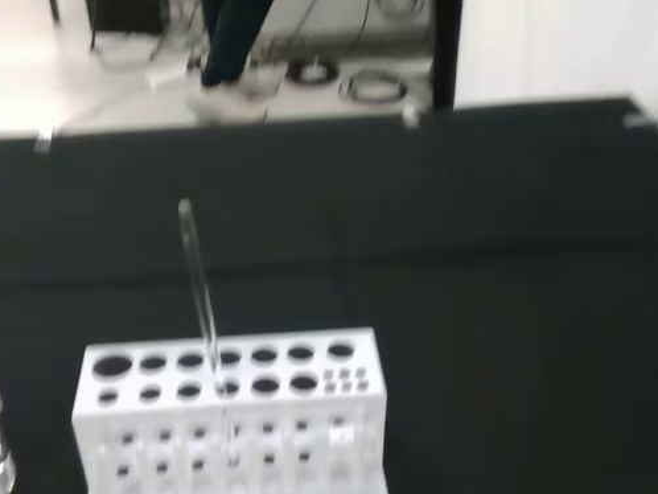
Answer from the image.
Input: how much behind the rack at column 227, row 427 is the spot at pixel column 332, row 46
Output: around 2.504 m
